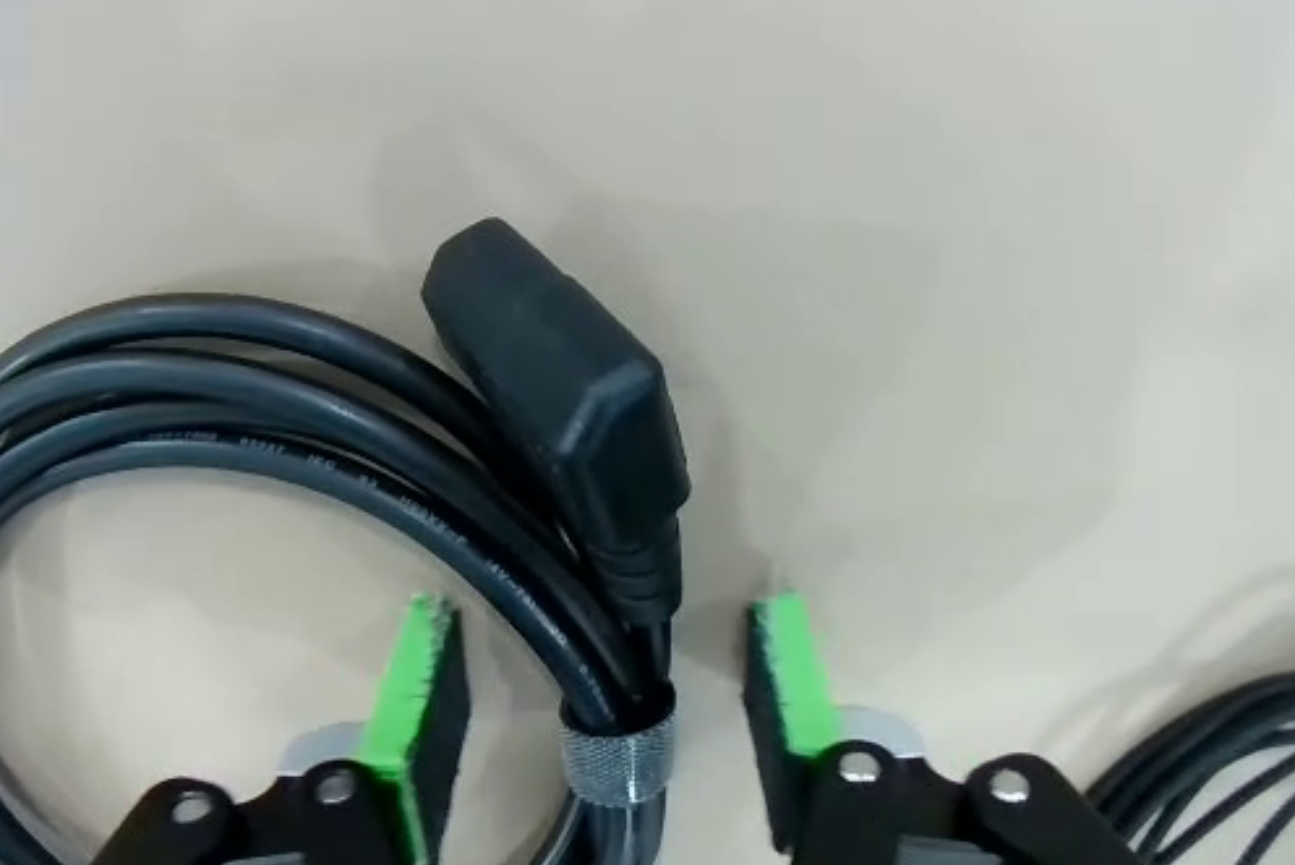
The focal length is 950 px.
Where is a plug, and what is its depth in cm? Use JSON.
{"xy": [562, 380], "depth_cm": 10.5}
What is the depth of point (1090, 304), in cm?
14.5
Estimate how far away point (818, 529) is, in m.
0.15
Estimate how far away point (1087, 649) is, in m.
0.16
